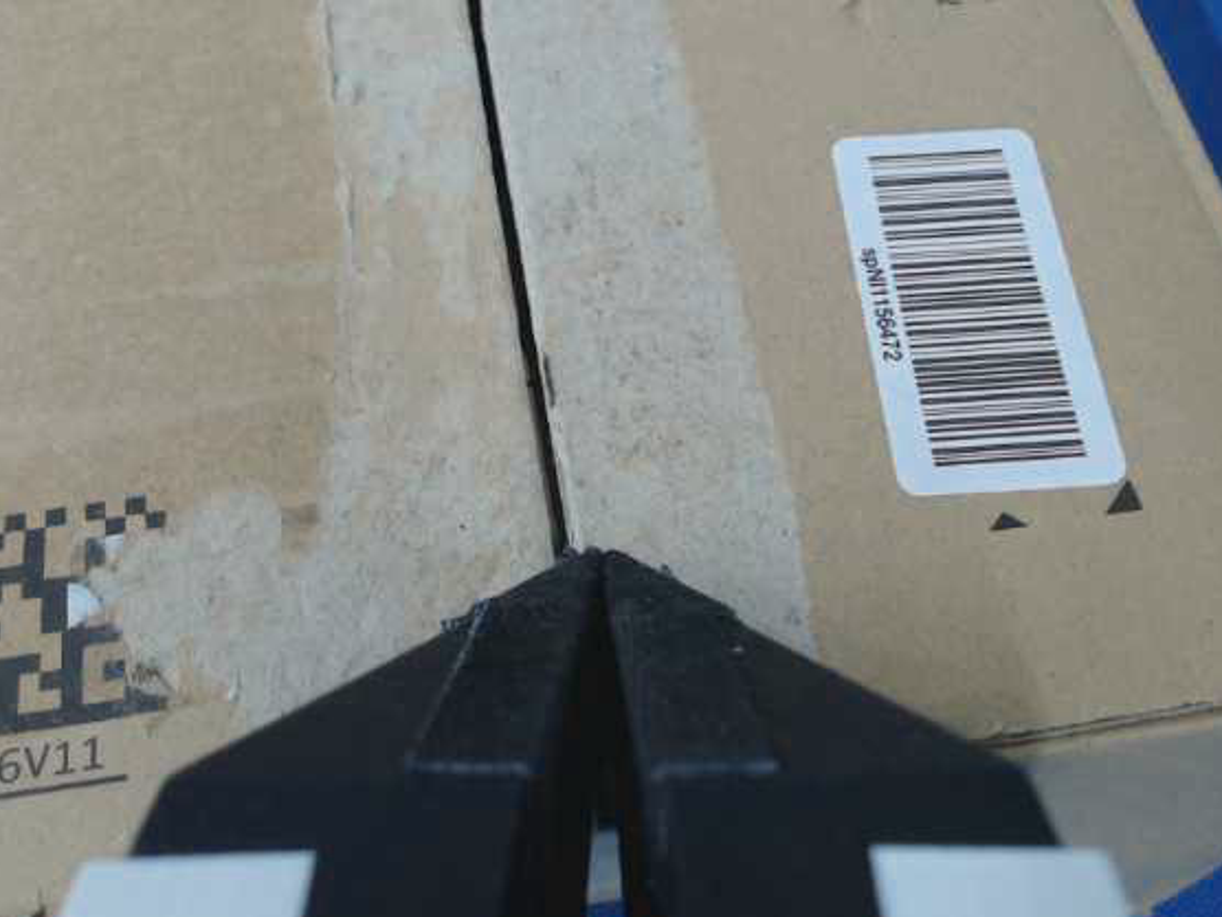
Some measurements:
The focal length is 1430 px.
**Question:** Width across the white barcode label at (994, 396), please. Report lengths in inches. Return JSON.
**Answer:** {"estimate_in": 1}

